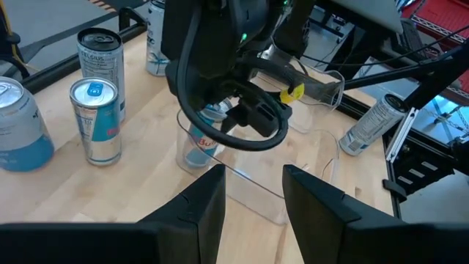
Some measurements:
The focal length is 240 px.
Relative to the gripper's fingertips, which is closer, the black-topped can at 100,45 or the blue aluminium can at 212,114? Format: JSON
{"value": "blue aluminium can"}
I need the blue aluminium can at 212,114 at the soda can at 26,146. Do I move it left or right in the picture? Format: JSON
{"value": "left"}
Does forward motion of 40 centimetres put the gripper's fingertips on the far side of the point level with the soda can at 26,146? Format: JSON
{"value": true}
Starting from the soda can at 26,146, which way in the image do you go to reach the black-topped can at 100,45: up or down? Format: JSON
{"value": "up"}
